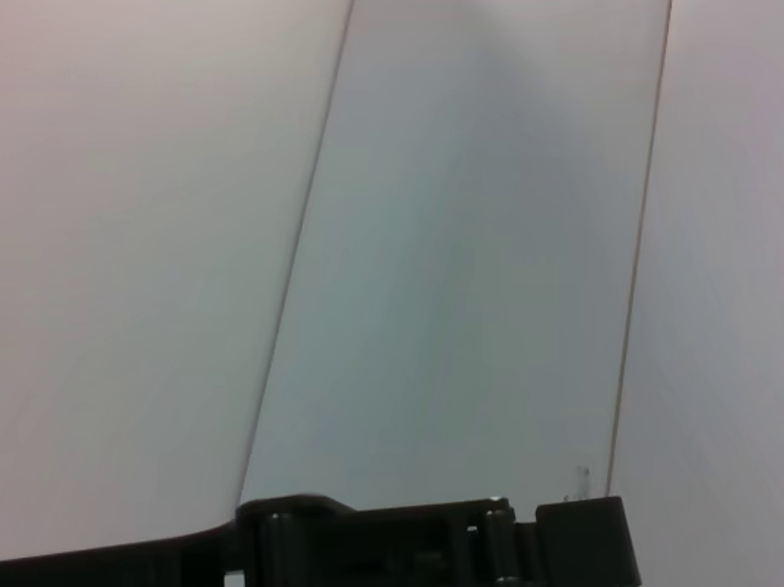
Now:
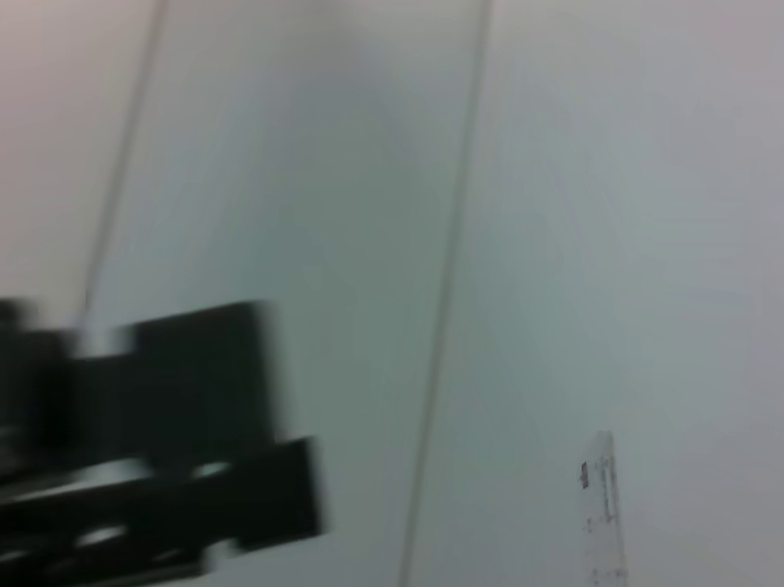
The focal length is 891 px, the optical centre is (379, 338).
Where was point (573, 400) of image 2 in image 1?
[778, 448]
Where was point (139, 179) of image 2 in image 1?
[332, 224]
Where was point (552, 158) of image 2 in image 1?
[752, 200]
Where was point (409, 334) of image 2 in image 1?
[600, 376]
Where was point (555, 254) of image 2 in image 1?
[757, 298]
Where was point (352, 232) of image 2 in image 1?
[539, 274]
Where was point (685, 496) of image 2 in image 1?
out of view
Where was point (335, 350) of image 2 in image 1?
[523, 390]
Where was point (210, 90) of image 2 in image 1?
[399, 139]
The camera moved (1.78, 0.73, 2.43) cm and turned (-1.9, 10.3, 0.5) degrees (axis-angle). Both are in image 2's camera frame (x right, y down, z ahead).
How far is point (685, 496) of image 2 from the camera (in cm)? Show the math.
Match in image 1: out of view, so can't triangulate
Depth ≈ 46.4 cm
